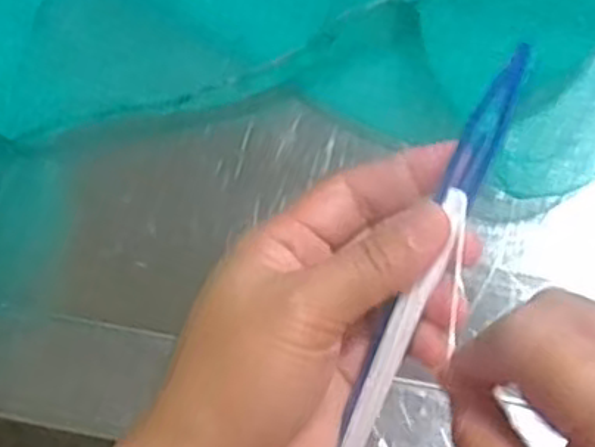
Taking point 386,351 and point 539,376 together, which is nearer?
point 539,376

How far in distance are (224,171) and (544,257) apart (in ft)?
0.556

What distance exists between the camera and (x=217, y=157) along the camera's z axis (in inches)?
18.13

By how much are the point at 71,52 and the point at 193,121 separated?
0.283ft

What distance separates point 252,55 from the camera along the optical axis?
1.500 feet

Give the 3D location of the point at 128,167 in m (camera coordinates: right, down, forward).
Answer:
(-0.088, -0.029, 0.461)

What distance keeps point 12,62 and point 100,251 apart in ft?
0.396

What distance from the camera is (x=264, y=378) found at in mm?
255

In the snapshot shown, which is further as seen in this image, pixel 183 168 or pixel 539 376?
pixel 183 168

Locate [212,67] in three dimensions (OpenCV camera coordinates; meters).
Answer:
(-0.044, -0.081, 0.461)

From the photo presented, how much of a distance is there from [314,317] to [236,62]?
23.1 centimetres

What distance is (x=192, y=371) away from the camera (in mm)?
260

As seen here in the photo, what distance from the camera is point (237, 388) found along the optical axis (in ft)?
0.833

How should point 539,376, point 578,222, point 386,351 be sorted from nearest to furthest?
point 539,376 < point 386,351 < point 578,222

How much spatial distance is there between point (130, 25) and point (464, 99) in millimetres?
185

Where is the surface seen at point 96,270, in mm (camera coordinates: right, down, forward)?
(-106, 25, 462)

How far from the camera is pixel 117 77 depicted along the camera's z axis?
0.475 m

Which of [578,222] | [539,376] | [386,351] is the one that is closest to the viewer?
[539,376]

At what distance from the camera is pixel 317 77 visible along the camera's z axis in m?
0.453

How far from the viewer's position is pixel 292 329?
258 mm

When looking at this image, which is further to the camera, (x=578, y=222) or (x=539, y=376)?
(x=578, y=222)

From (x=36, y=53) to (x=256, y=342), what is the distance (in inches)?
11.87

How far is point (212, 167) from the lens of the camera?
1.512ft
